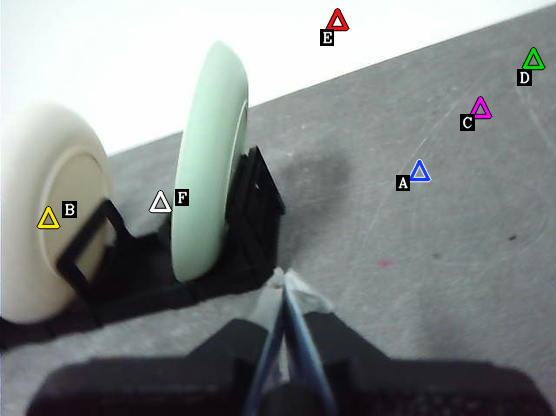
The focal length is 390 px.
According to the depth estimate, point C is 0.44 m from the camera.
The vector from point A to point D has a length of 0.26 m.
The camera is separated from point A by 0.39 m.
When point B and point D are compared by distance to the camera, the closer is point B.
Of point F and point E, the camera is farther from point E.
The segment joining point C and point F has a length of 0.43 m.
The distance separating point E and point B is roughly 0.57 m.
